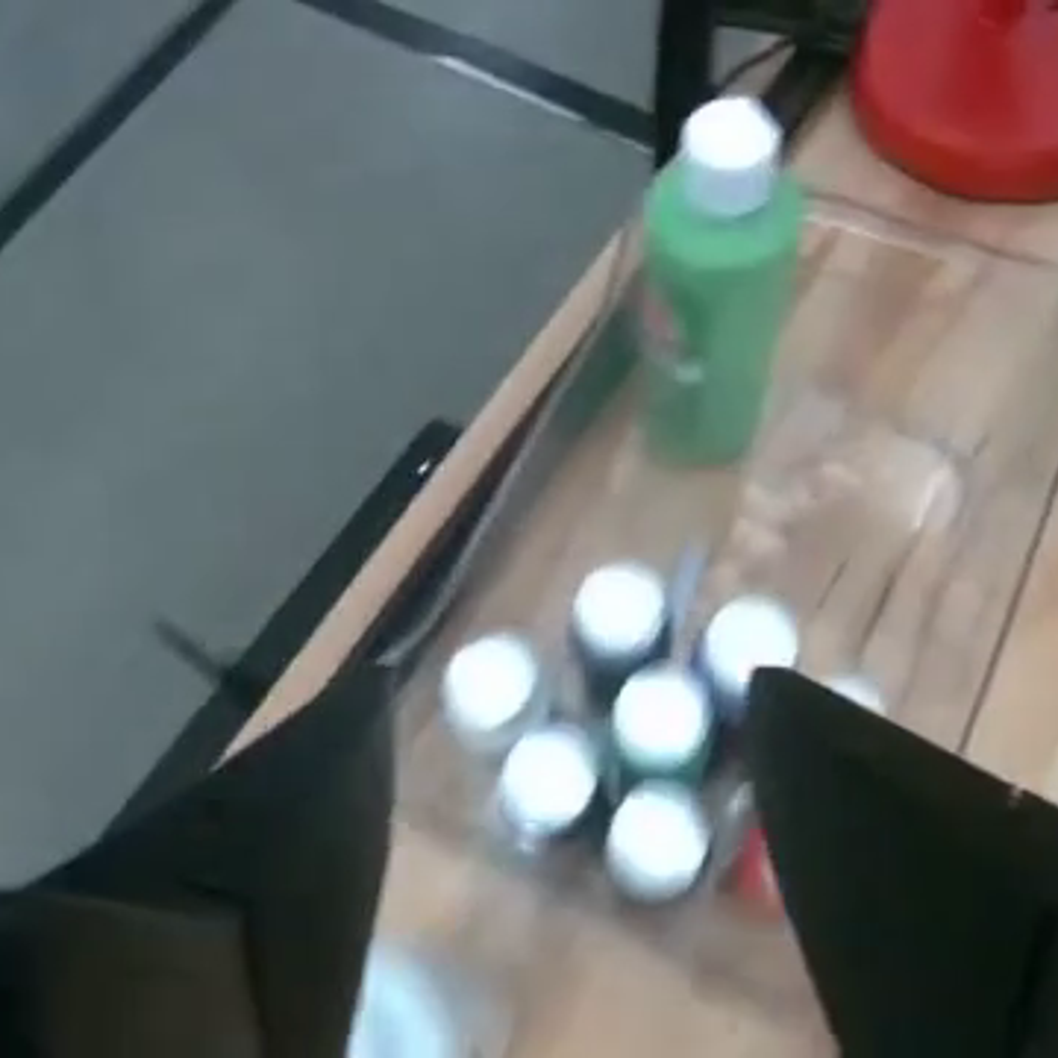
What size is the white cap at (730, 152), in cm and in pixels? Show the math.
Actual size ≈ 3.3 cm
Endpoints: (730, 98), (730, 216)
Size in pixels = 216 − 98 = 118 px
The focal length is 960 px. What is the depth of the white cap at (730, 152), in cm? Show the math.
Depth = focal length × actual size ÷ size in pixels = 960 × 3.3 ÷ 118 = 26.8 cm
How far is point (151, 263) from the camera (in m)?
1.57
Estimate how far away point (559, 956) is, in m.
0.35
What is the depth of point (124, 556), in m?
1.36
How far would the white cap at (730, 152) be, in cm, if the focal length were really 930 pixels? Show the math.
Depth = focal length × actual size ÷ size in pixels = 930 × 3.3 ÷ 118 = 26.0 cm
